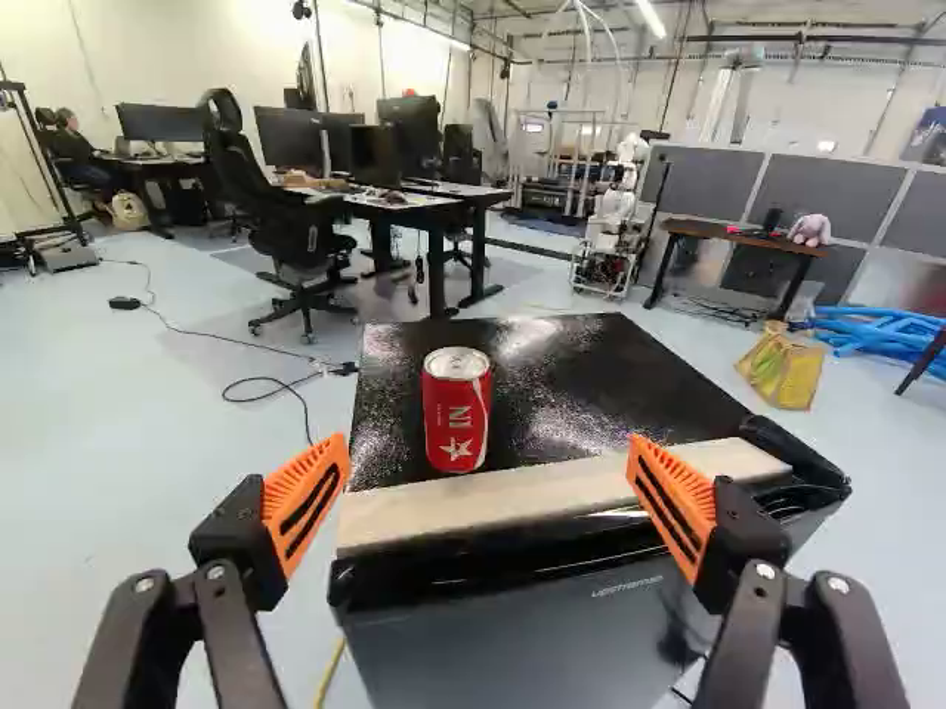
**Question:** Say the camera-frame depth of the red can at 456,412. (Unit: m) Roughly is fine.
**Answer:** 0.29 meters from the camera.

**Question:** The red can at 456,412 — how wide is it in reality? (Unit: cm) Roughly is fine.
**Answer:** 6 centimeters

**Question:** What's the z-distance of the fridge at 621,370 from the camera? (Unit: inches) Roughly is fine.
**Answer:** It's about 20 inches away.

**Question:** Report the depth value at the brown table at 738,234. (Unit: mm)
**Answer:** It's about 2548 millimeters away.

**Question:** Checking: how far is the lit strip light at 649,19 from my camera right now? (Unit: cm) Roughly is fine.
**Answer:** Maybe 524 centimeters.

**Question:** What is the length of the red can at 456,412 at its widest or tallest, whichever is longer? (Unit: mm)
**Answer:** Estimated 116 millimeters.

